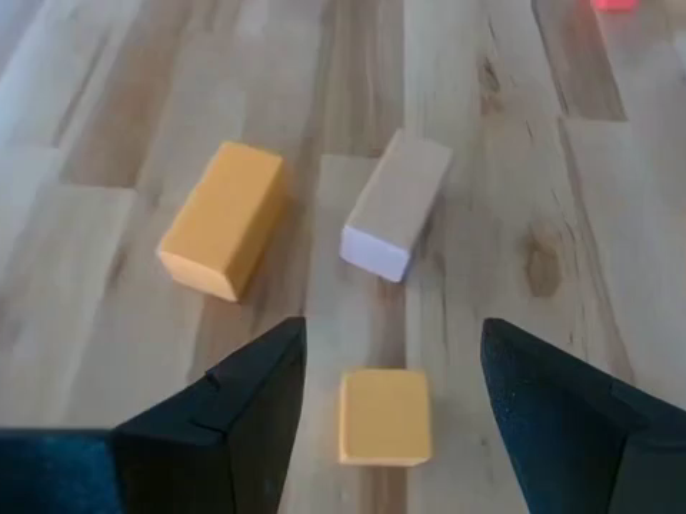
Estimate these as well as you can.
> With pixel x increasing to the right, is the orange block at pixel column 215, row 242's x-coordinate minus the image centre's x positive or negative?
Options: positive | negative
negative
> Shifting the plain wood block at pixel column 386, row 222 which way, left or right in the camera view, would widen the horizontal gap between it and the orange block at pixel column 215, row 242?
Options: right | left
right
